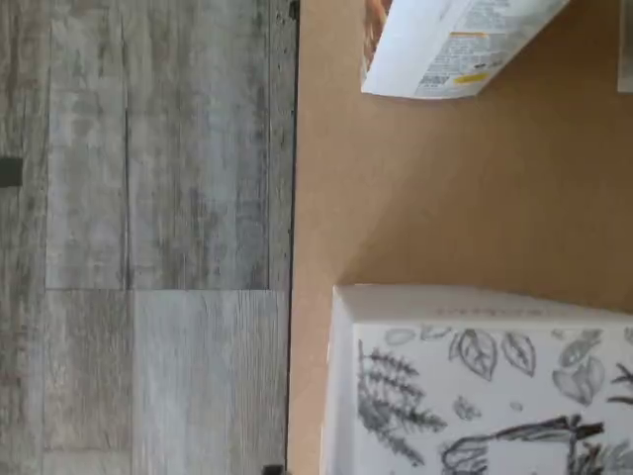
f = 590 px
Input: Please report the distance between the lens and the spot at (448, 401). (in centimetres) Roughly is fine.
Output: Around 11 centimetres.
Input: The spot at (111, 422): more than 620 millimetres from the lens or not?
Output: No.
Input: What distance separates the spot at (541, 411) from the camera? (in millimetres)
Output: Around 111 millimetres.
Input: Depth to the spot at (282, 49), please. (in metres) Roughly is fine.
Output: Around 0.37 metres.
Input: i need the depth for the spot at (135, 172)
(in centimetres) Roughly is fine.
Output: Around 37 centimetres.
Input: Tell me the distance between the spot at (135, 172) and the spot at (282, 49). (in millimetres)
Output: Around 118 millimetres.
